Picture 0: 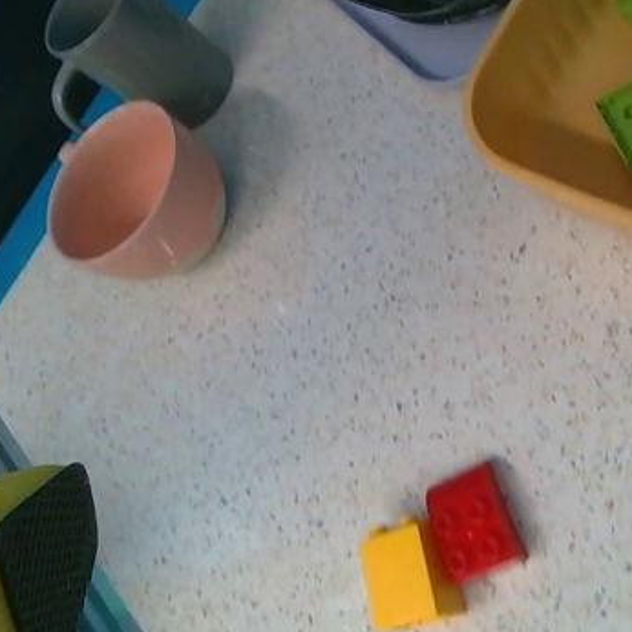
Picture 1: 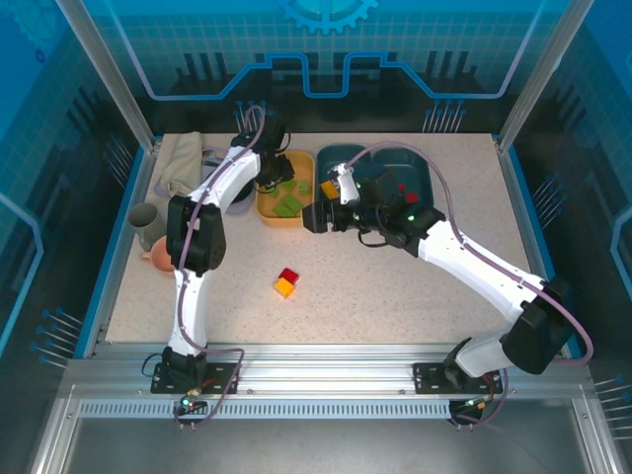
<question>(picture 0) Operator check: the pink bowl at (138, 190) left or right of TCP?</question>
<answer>left</answer>
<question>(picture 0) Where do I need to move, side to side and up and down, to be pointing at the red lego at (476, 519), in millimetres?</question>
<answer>50 to the right, 178 down</answer>
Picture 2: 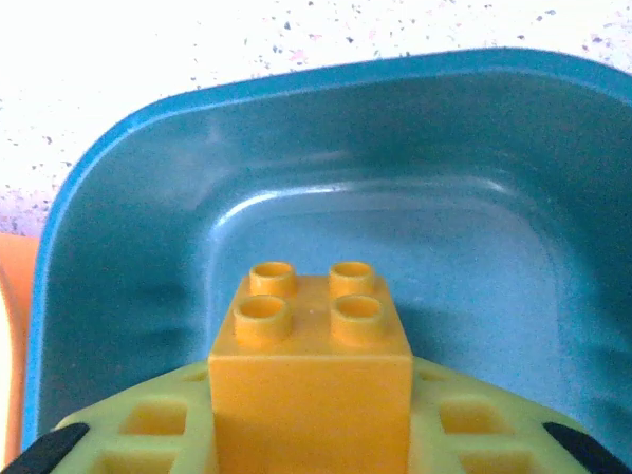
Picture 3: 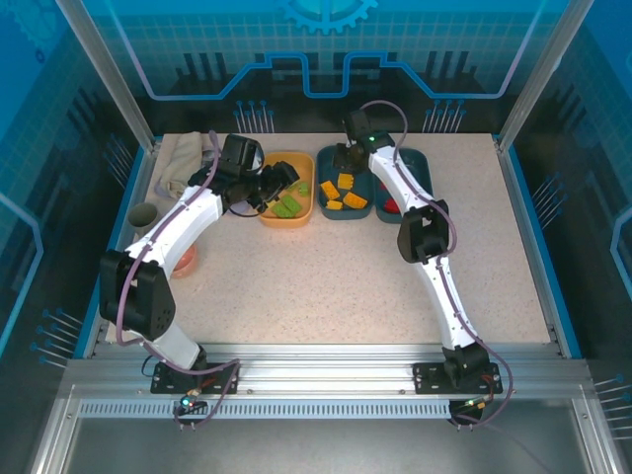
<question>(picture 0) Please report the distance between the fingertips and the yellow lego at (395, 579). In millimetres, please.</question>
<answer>247</answer>
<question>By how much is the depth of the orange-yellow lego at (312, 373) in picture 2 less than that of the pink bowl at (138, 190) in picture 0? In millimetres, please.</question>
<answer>444</answer>
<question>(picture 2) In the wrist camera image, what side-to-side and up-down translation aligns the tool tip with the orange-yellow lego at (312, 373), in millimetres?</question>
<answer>0 to the left, 23 up</answer>
